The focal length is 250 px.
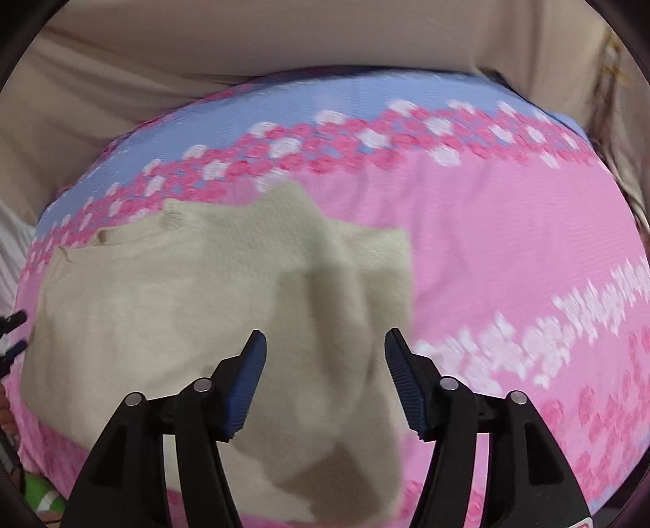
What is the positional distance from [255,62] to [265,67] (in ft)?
0.082

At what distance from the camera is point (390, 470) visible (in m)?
0.122

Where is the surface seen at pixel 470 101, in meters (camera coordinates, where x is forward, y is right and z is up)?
(0.276, 0.223, 0.268)

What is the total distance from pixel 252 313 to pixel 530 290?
23.3 centimetres

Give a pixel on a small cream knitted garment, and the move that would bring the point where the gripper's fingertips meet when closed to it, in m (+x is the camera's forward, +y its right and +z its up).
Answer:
[170,324], offset (0.053, -0.135, -0.007)

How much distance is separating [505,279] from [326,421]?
0.180 meters

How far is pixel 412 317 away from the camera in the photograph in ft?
0.565

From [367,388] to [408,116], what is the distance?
31.6 cm

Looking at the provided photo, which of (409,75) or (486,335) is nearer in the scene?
(486,335)

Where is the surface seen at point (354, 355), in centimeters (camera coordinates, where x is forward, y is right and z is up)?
(15.2, 1.7, -5.2)

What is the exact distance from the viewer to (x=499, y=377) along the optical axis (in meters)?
0.144

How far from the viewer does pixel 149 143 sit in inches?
12.98

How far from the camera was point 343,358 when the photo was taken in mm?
152

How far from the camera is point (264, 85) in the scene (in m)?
0.382

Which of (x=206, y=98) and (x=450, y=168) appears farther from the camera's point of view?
(x=206, y=98)

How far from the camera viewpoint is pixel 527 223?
0.194 metres

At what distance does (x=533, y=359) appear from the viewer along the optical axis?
0.143m

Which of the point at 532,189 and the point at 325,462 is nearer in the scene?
the point at 325,462
